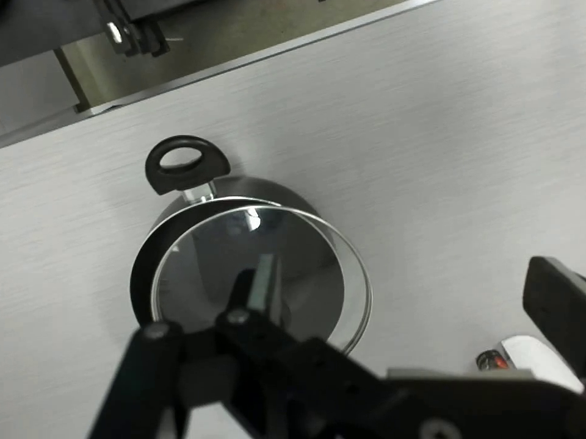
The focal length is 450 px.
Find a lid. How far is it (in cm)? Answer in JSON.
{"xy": [271, 239], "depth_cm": 52.7}
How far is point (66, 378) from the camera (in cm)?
67.6
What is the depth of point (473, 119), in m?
0.562
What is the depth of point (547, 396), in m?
0.092
